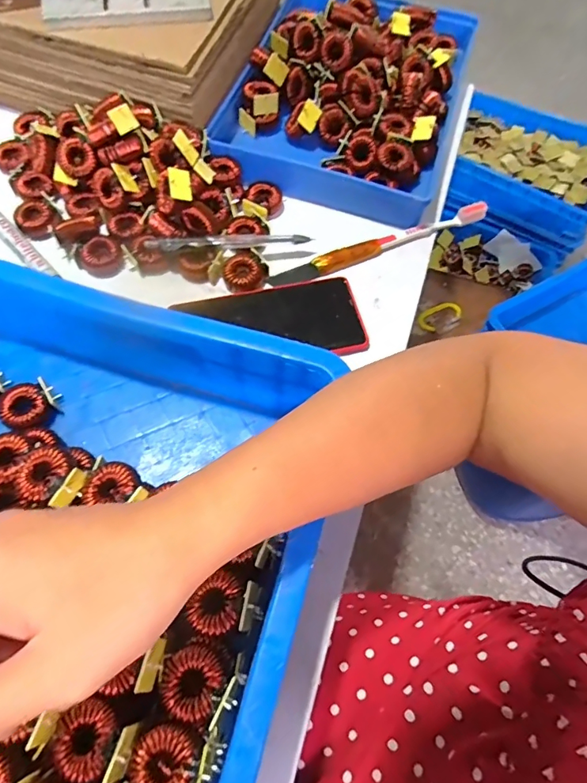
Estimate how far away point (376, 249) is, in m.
0.450
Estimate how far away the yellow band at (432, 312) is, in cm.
89.6
